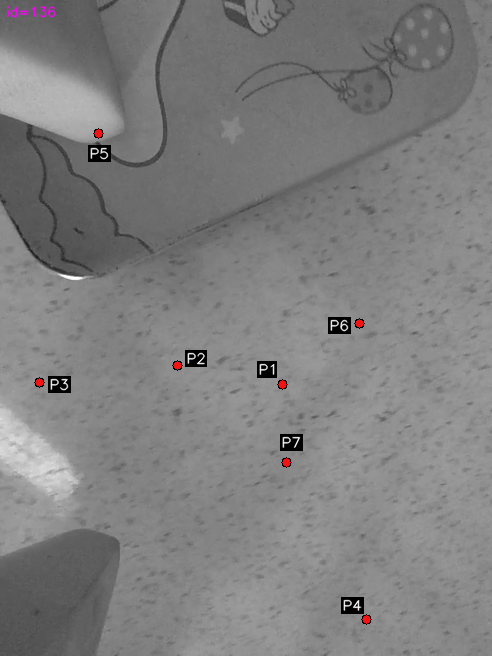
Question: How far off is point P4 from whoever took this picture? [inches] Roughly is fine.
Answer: 9 in

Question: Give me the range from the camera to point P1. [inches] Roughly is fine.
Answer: 8 in

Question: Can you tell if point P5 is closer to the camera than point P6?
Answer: yes

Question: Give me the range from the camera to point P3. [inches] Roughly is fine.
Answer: 7 in

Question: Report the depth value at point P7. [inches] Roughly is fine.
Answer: 8 in

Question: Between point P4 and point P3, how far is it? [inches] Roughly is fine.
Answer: 8 in

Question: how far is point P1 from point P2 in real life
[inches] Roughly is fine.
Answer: 2 in

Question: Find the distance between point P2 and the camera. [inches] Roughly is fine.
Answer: 7 in

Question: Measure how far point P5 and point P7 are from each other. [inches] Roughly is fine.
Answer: 6 in

